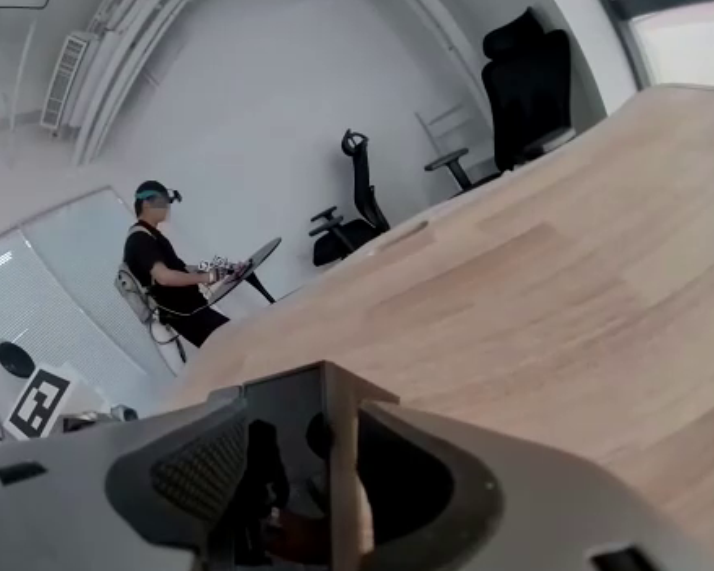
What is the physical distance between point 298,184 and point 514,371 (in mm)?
2057

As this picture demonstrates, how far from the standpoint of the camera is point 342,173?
6.167ft

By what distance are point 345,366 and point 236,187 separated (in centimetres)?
216.4

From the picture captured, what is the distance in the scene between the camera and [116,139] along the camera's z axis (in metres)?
1.574

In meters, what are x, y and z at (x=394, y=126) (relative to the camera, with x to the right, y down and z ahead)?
(0.323, -1.187, 1.693)

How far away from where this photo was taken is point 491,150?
143.7 cm

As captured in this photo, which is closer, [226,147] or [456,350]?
[456,350]

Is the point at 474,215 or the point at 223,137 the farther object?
the point at 223,137

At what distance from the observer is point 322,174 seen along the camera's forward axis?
188.7 centimetres

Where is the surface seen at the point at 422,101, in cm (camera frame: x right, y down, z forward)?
(53.1, -132.4, 157.9)

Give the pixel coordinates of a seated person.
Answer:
[163,272]

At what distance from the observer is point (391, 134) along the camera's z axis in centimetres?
172.8

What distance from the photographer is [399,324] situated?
277 mm

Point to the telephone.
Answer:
(288, 516)

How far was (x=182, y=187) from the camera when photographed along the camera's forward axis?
6.172 ft

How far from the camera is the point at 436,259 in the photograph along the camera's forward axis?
332 mm

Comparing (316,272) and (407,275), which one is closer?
(407,275)

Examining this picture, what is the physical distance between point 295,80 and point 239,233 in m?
1.416

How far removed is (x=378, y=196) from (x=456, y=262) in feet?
5.940
